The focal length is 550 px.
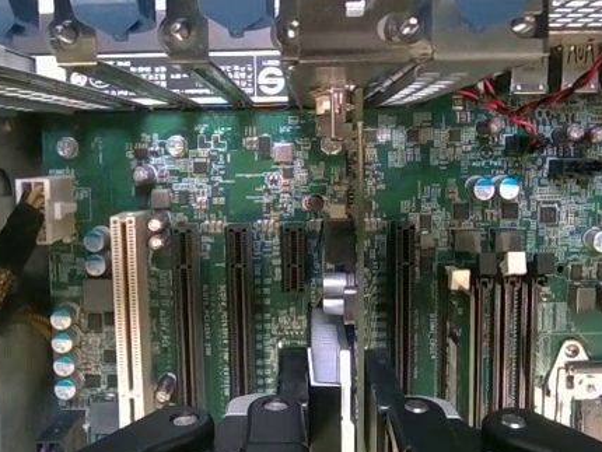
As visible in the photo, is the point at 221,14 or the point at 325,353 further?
the point at 325,353

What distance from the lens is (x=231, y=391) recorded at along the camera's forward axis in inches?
8.57

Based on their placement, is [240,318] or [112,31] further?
[240,318]

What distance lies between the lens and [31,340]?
0.211 m

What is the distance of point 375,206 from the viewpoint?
21.1 centimetres

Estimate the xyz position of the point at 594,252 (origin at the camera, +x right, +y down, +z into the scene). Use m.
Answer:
(0.113, 0.010, 0.213)

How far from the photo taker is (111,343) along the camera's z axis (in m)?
0.216

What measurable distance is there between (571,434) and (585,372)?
0.441ft

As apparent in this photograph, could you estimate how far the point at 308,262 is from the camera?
212mm

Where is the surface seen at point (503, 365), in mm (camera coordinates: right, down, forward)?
(79, 54, 218)

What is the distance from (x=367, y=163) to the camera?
0.209 metres

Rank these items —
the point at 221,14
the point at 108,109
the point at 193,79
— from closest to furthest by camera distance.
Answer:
the point at 221,14 → the point at 193,79 → the point at 108,109

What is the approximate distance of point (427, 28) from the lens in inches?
3.77

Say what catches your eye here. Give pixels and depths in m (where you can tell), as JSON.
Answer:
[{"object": "gpu", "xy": [331, 273]}, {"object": "green motherboard", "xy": [251, 161], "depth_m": 0.208}]

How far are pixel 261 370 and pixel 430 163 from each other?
104 millimetres

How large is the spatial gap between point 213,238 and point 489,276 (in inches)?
4.04

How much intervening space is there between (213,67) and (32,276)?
0.449 feet

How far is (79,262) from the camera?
212 millimetres
